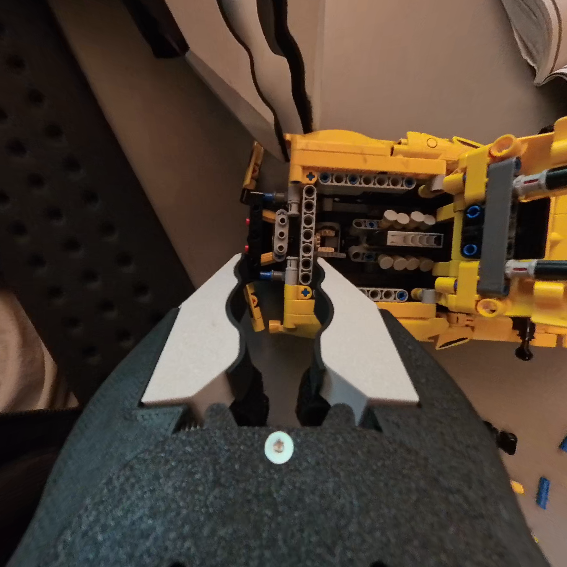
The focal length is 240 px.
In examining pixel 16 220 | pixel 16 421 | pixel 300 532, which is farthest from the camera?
pixel 16 220

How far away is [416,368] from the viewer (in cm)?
7.0

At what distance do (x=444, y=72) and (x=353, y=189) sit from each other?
13.1 centimetres

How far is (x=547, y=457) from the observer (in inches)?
7.70

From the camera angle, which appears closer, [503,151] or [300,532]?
[300,532]

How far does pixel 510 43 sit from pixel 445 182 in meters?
0.170

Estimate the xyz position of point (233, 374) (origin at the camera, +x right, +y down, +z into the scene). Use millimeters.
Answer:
(-15, 26, 69)

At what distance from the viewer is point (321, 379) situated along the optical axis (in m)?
0.072

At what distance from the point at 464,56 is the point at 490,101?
0.038 m

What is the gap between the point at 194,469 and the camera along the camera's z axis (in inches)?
1.83

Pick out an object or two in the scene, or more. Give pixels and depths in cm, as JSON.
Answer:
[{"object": "counter", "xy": [399, 76], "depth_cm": 17.3}]

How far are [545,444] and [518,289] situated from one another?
203mm

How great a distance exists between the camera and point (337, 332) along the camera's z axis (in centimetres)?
8.3

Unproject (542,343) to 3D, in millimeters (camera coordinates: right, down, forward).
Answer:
(155, 36, 142)

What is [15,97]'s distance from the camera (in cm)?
14.3

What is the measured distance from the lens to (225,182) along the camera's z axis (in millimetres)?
171

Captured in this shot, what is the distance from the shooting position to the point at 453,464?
5.0 centimetres

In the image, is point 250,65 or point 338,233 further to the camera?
point 338,233
